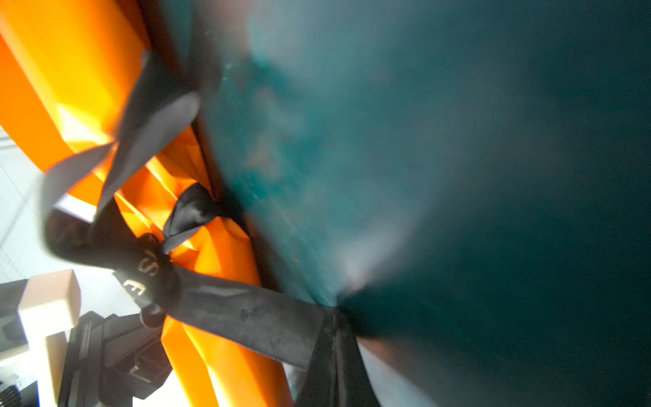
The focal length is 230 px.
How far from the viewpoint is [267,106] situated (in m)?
0.077

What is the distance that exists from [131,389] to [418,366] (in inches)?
10.76

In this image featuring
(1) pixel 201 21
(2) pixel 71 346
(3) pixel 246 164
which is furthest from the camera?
(2) pixel 71 346

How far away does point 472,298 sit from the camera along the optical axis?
5.1 cm

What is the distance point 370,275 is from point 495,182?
0.045 m

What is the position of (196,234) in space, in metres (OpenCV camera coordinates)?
(-0.077, 0.019, 0.131)

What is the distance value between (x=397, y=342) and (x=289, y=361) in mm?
54

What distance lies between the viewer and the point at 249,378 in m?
0.123

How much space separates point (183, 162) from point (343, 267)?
0.118 meters

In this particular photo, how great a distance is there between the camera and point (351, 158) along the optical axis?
0.200 ft

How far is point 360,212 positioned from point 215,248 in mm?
99

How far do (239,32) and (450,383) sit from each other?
0.117m

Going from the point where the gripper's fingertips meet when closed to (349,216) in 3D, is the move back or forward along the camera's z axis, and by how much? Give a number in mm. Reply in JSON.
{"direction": "back", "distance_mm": 24}

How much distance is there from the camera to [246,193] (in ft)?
0.406

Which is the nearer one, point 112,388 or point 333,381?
point 333,381

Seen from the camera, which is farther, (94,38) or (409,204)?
(94,38)

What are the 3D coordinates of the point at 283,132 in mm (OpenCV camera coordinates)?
(-16, -21, 76)

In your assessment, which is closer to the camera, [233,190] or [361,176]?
[361,176]

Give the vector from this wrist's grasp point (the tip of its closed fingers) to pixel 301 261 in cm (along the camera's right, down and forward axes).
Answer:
(-1.2, -2.3, 1.0)

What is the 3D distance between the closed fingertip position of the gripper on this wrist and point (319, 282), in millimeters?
17

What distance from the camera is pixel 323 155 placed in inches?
2.65

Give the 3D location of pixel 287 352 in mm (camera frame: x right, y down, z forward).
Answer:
(-19, 65, 103)

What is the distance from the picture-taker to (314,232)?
0.088 meters

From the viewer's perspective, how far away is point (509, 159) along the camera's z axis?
38 mm

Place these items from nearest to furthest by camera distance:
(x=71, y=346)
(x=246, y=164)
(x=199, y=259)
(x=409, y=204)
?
(x=409, y=204)
(x=246, y=164)
(x=199, y=259)
(x=71, y=346)

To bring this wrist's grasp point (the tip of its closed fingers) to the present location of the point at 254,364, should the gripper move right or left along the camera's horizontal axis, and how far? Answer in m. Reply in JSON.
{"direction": "left", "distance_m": 0.041}

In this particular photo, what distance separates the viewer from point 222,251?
13.0 centimetres
